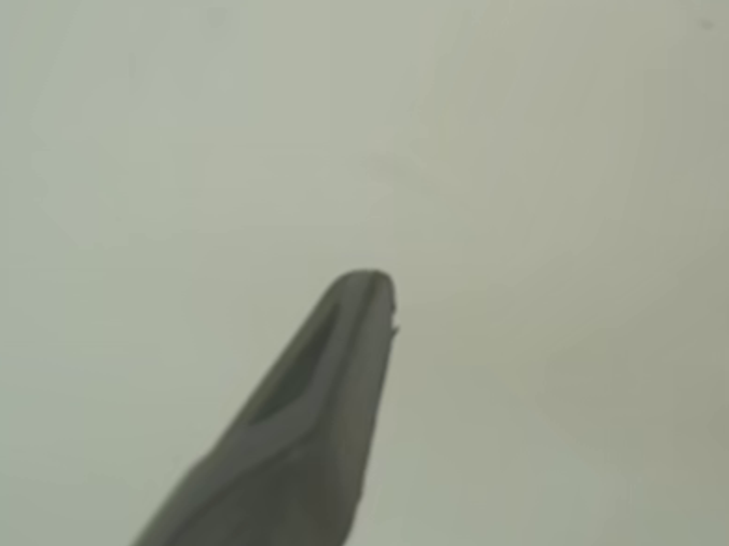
Along the viewing direction, how far away is the surface at (135, 319)? Answer in a sentence. The surface at (135, 319) sits about 28 in away.
Tell me how far into the scene the surface at (282, 235) sits, measured from the camera. Tell me briefly. Depth: 27 in.
what depth is the surface at (713, 381) at
Tell me briefly. Around 28 in.
